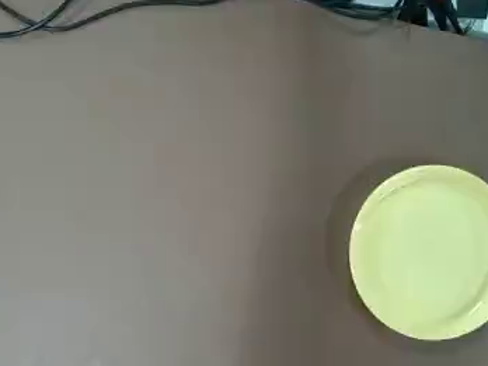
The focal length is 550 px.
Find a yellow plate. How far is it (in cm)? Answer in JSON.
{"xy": [435, 254], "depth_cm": 59.0}
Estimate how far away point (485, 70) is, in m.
0.60
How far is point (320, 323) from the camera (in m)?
0.59
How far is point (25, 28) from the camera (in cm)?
56.8
